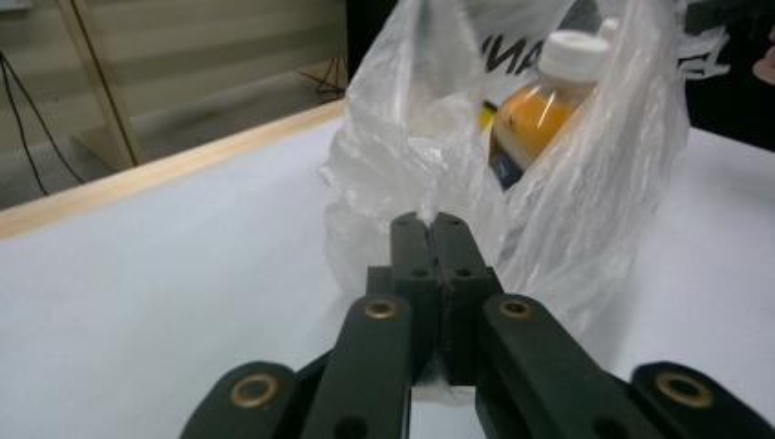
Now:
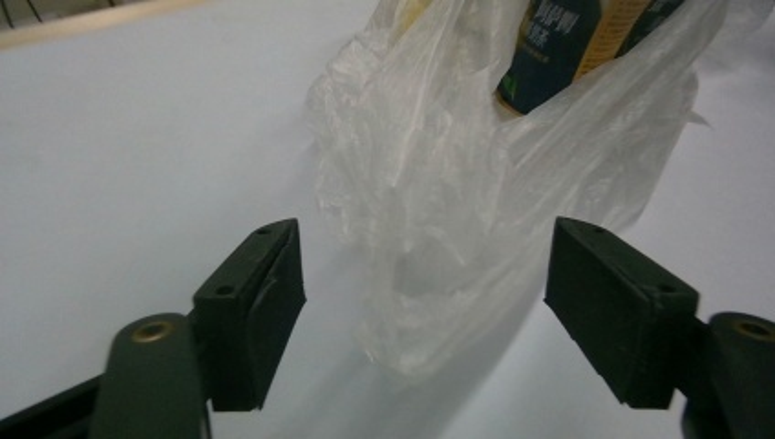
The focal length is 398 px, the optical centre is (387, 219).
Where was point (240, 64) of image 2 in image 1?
[254, 219]
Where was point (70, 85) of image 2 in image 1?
[112, 250]
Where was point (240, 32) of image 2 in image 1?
[253, 187]
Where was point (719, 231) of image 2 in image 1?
[671, 352]
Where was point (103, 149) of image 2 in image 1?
[142, 311]
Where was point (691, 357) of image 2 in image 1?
on the gripper
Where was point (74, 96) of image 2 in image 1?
[116, 261]
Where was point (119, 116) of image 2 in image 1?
[154, 277]
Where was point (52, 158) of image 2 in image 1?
[99, 323]
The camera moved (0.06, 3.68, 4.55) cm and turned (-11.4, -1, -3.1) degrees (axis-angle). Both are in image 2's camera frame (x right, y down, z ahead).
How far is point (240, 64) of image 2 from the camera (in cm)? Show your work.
Same point in image 1: (254, 219)
Lens distortion: small
With the camera's turn undone = (254, 219) rotated by (11.4, 1, 3.1) degrees = (261, 132)
Parallax in y = 132 − 64 = 68 px
Pixels from centre = 132 − 219 = -87 px
Depth = (focal length × move down − pixels from centre × move ahead) / parallax = (398 × 3.68 − (-87) × 4.55) / 68 = (1464.64 − (-395.85)) / 68 = 1860.49 / 68 = 27.4 cm
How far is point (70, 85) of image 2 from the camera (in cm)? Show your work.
Same point in image 1: (112, 250)
Lens distortion: small
With the camera's turn undone = (112, 250) rotated by (11.4, 1, 3.1) degrees = (121, 156)
Parallax in y = 156 − 85 = 71 px
Pixels from centre = 156 − 219 = -63 px
Depth = (focal length × move down − pixels from centre × move ahead) / parallax = (398 × 3.68 − (-63) × 4.55) / 71 = (1464.64 − (-286.65)) / 71 = 1751.29 / 71 = 24.7 cm
